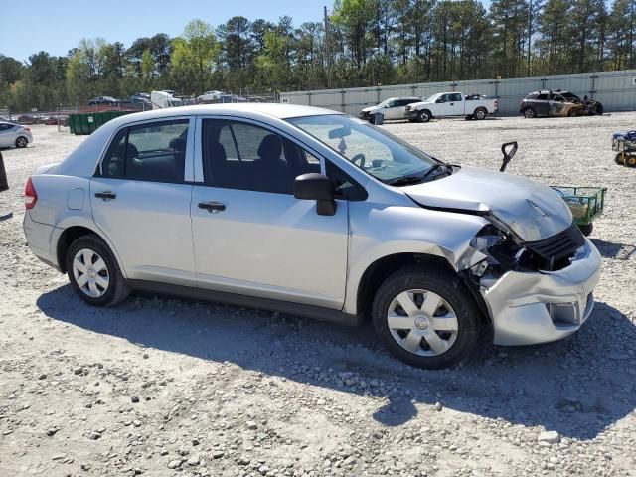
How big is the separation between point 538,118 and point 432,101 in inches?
251

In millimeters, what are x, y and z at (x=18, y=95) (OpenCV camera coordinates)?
(-37356, -17780, 70875)

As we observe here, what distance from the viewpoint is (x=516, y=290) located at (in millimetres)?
3584

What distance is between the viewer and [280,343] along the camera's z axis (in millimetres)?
4469

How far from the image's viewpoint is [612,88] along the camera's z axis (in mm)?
35375

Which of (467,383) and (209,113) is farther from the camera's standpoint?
(209,113)

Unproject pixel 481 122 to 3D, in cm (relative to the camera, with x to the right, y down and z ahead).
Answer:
(886, -628, 3081)

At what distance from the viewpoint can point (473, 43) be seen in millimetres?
71812

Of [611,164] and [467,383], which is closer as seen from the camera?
[467,383]

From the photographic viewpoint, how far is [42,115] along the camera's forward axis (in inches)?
2212

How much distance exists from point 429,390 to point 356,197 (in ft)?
4.55

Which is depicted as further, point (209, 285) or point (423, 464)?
point (209, 285)

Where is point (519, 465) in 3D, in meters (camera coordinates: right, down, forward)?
(1.04, 1.17, 2.94)

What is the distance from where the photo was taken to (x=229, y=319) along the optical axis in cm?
500

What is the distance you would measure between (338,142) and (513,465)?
2.55 meters

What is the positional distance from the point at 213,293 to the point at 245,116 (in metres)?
1.45

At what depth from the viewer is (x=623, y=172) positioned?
1119cm

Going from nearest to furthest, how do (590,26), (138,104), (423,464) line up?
(423,464)
(138,104)
(590,26)

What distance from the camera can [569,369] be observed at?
3877 mm

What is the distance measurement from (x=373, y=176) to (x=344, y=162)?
0.75ft

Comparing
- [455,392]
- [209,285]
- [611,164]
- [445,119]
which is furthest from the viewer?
[445,119]

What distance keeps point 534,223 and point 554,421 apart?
4.22ft

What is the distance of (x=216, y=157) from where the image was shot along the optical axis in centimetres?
460
